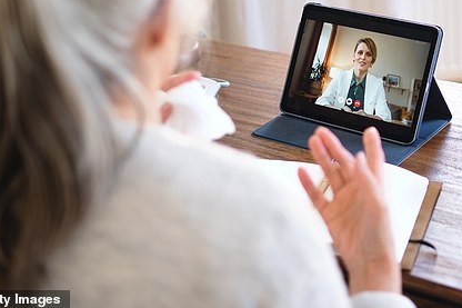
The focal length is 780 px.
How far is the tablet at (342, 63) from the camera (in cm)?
137.9
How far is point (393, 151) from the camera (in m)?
1.392
